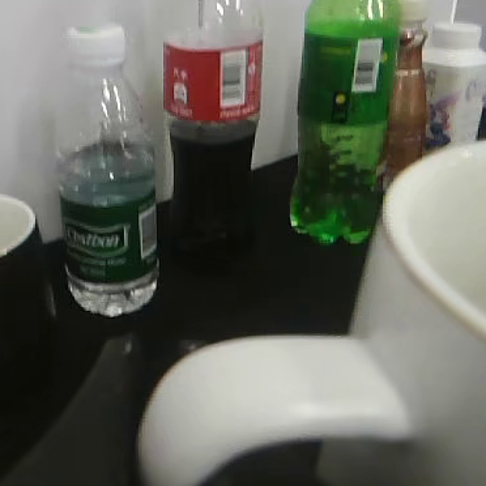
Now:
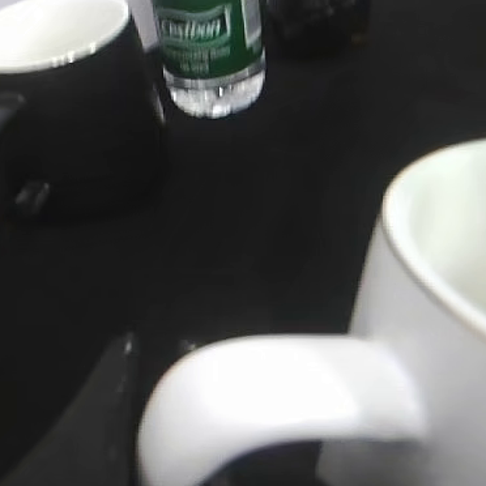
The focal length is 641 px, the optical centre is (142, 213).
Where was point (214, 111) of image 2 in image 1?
[108, 311]
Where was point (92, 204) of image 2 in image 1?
out of view
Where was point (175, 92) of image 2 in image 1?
[72, 288]
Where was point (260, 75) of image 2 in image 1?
[153, 283]
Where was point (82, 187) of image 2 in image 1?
out of view
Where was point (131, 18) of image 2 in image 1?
[36, 228]
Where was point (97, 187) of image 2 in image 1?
out of view
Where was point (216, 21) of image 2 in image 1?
[115, 236]
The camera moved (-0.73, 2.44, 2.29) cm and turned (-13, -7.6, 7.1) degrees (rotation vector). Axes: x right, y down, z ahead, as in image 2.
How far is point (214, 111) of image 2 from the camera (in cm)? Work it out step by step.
Same point in image 1: (108, 311)
Lens distortion: small
Without the rotation = (108, 311) rotated by (13, 7.6, -7.1) degrees = (197, 163)
Parallax in y = 163 - 111 = 52 px
Pixels from centre = 163 - 213 = -50 px
Depth = (focal length * move down - pixels from centre * move ahead) / parallax = (641 * 2.44 - (-50) * 2.29) / 52 = (1564.04 - (-114.5)) / 52 = 1678.54 / 52 = 32.3 cm
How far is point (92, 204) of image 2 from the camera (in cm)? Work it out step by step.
Same point in image 1: out of view, so can't triangulate
Depth ~ 26.7 cm
